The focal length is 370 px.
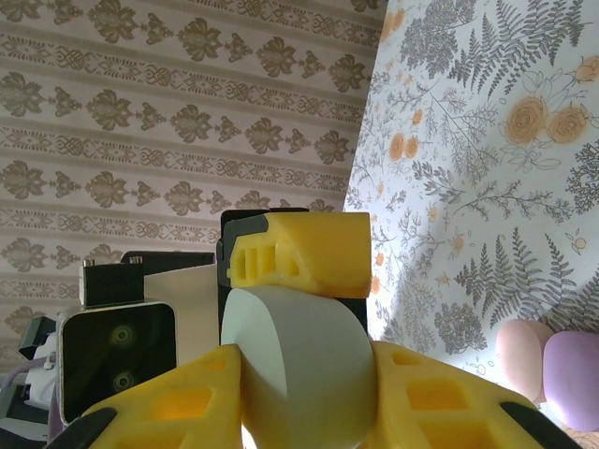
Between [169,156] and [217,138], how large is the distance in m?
0.093

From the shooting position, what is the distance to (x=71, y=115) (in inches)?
24.10

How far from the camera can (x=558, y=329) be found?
0.869 feet

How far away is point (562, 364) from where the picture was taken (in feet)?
0.768

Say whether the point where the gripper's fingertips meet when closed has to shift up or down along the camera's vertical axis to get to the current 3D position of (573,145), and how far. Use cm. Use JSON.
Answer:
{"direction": "up", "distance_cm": 9.4}

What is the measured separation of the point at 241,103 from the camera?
0.669 m

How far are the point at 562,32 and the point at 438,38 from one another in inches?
7.08

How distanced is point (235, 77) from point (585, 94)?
1.755 feet

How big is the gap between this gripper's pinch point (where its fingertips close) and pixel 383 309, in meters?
0.440

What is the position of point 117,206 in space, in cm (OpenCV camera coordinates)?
(-34.4, -3.3, 67.6)

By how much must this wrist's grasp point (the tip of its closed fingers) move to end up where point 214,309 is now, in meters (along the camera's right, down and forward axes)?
(-0.043, 0.006, 0.084)

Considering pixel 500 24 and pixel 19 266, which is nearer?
pixel 500 24

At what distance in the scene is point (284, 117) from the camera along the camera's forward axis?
0.694 meters

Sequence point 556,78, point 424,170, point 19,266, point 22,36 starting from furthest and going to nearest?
point 19,266
point 22,36
point 424,170
point 556,78

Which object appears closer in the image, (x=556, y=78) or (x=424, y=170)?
(x=556, y=78)

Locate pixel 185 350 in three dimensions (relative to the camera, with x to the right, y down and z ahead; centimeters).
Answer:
(-5.6, 6.0, 17.4)

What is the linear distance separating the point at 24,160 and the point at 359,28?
636mm

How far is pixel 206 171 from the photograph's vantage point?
0.694 metres

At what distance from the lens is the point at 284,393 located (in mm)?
73

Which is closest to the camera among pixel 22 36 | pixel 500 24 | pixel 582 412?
pixel 582 412

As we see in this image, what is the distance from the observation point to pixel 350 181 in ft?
2.191

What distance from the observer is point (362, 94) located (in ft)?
2.337

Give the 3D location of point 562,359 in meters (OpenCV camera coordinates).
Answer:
(0.169, 0.088, 0.233)

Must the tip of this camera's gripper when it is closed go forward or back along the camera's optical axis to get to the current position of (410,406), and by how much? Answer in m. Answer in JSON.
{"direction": "back", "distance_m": 0.027}

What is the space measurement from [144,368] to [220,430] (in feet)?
0.395

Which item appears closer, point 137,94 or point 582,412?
point 582,412

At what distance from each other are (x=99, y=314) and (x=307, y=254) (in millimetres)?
116
